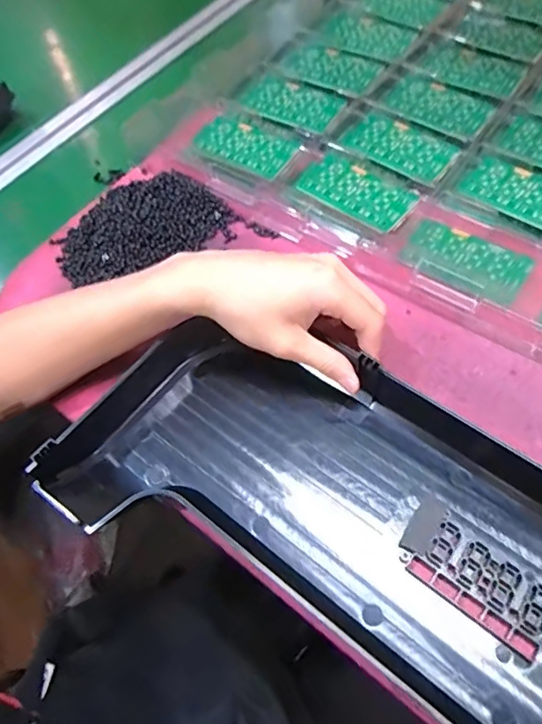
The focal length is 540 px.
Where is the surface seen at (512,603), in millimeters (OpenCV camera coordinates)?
(134, 134, 301)

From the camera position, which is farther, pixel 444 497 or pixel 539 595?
pixel 444 497

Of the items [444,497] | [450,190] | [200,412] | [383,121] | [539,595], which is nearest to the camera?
[539,595]

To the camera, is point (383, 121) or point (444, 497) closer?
point (444, 497)

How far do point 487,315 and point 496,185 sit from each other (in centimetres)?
12.7

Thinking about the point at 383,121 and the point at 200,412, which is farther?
the point at 383,121

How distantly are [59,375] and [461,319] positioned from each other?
0.953ft

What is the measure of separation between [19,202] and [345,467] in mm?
413

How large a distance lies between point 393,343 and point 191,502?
0.182 m

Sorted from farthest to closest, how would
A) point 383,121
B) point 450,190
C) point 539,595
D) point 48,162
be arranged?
point 48,162 → point 383,121 → point 450,190 → point 539,595

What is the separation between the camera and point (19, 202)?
0.533 m

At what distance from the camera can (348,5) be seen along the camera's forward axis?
1.967 ft

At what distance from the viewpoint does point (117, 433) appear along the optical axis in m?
0.373

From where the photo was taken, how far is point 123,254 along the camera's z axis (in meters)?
0.451

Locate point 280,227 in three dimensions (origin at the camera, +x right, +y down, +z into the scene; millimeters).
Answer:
(8, -115, 462)

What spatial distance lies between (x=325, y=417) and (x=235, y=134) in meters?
0.282

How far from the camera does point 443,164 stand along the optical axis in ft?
1.509

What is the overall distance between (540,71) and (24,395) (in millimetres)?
539

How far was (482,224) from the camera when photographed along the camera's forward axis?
43.7 cm

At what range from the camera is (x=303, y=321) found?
0.335 metres

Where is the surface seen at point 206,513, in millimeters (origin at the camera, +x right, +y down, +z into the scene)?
(-42, 97, 348)

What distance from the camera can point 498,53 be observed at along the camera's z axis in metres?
0.540

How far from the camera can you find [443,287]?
404 mm
